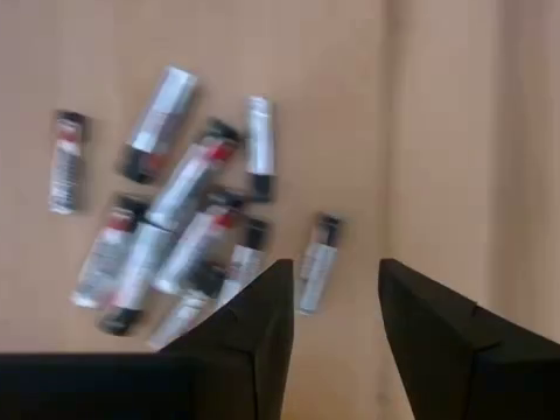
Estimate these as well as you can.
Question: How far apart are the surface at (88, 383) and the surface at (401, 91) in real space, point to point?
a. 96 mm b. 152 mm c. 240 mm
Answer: b

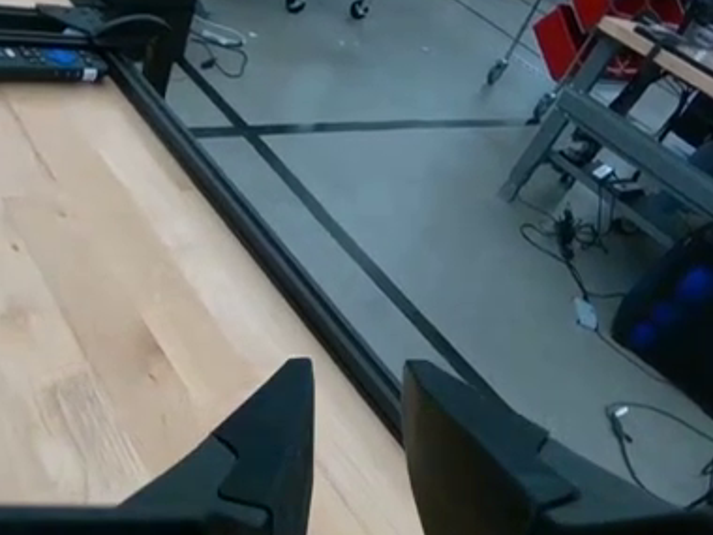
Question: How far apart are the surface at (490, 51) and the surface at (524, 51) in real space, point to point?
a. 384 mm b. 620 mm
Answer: a

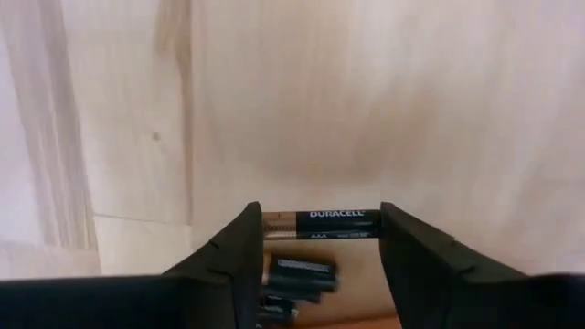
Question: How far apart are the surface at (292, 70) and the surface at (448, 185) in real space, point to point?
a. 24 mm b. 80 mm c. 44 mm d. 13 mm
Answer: b

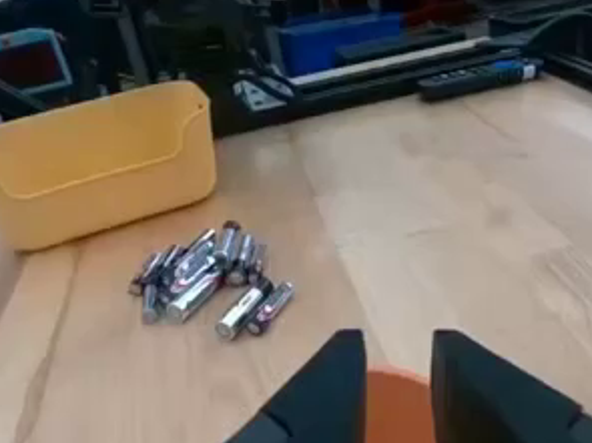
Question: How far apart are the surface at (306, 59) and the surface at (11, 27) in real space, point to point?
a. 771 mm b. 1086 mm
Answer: b

